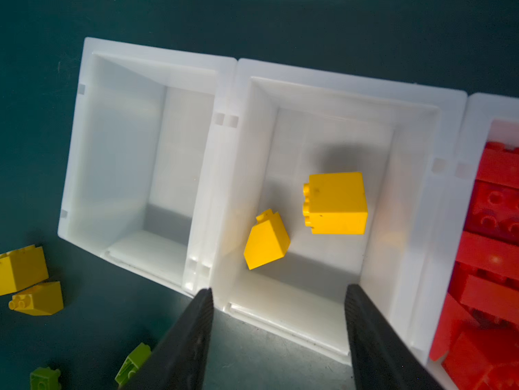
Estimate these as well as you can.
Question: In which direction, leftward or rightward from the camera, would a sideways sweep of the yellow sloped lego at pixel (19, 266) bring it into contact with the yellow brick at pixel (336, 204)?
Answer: Rightward.

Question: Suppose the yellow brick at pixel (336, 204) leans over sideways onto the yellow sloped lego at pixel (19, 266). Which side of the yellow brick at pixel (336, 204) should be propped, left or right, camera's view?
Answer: Left.

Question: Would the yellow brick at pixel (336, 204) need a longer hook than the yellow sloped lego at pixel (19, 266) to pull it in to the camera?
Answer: No.

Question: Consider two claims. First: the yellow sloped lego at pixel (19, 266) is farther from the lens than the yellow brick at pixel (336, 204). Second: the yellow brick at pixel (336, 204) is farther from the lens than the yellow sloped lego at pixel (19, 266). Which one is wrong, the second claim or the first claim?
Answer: The second claim.

